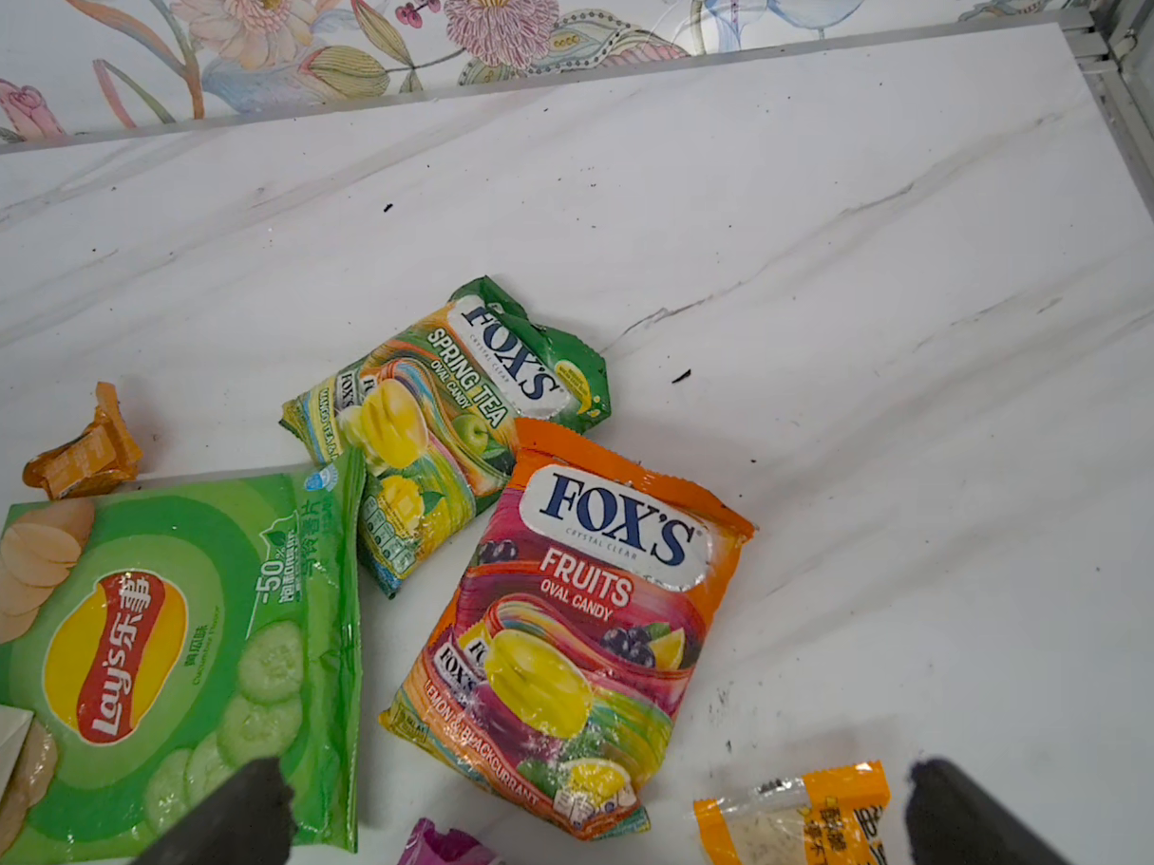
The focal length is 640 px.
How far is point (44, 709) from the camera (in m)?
0.317
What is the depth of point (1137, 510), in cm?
30.4
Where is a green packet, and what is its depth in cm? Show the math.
Pixel: (421, 404)
Endpoints: (367, 480), (579, 339)
Apparent span = √((579 - 367)² + (480 - 339)²) = 255 px
Actual span ≈ 13.5 cm
Distance = focal length × actual span / apparent span = 640 × 13.5 / 255 = 33.9 cm
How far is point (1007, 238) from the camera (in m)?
0.380
